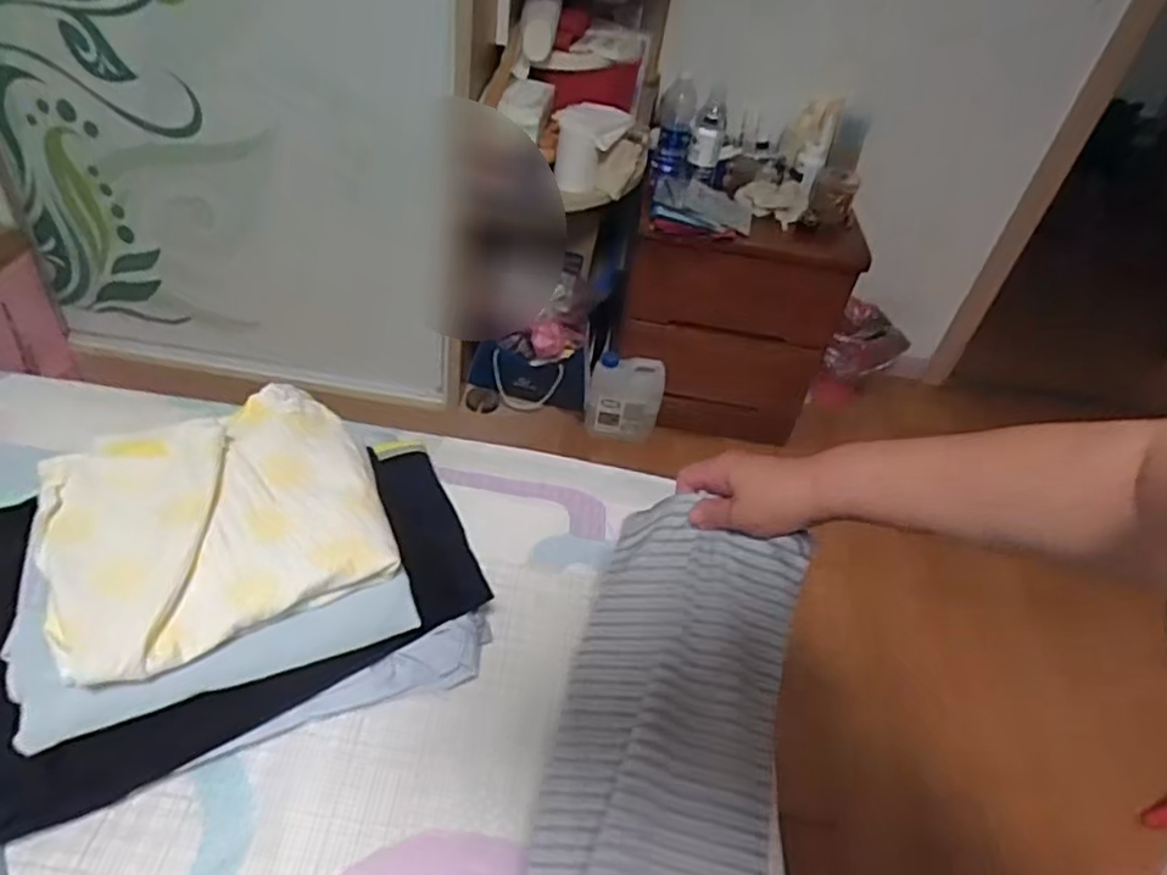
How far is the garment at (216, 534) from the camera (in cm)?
56.2
